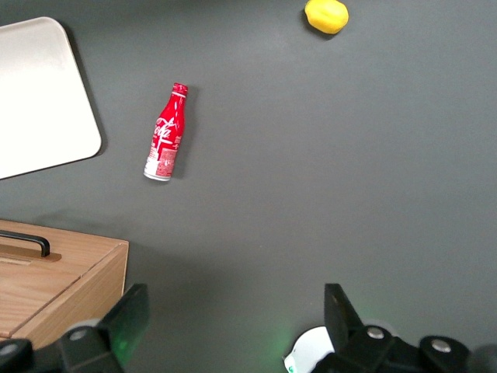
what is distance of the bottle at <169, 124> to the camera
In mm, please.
562 mm.
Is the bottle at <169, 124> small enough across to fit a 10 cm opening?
Yep.
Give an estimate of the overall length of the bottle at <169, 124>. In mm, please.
188 mm.
